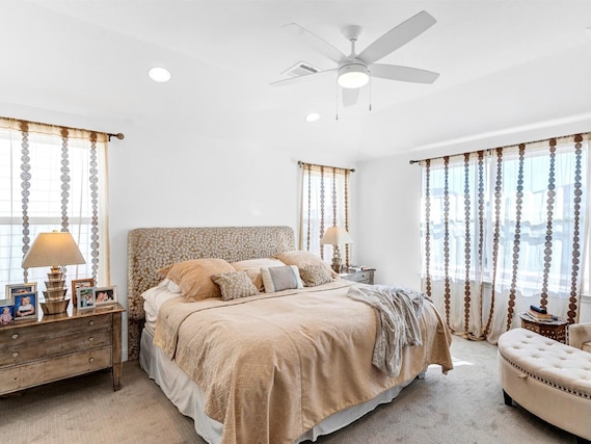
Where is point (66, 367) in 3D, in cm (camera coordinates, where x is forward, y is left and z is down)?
(256, 184, 117)

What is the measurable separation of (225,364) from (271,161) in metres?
3.23

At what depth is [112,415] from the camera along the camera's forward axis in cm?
243

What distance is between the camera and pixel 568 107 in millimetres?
3182

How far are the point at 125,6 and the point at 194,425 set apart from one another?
2.90 m

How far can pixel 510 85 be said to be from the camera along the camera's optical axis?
10.2 ft

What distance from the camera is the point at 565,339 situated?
324 cm

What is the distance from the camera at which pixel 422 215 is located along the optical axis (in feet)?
15.5

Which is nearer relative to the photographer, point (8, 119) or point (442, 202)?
point (8, 119)

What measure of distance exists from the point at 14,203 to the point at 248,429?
9.18 feet

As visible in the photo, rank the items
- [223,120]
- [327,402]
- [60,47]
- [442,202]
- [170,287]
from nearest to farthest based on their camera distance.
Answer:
[327,402] → [60,47] → [170,287] → [223,120] → [442,202]

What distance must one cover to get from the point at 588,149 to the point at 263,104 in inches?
136

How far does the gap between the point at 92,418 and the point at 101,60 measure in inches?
110

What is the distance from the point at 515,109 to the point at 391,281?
291 cm

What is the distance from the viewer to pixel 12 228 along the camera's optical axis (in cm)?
278

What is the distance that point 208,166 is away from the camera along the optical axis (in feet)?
13.0

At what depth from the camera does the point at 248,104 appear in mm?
3534

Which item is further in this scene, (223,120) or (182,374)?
(223,120)

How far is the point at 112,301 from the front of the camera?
293 cm

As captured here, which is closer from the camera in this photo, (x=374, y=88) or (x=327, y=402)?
(x=327, y=402)

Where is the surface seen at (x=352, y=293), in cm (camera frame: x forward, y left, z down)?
(291, -52, 66)

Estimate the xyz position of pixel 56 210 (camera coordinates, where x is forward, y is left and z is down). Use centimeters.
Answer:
(301, 226, -11)

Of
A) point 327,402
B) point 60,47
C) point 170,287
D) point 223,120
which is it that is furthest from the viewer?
point 223,120
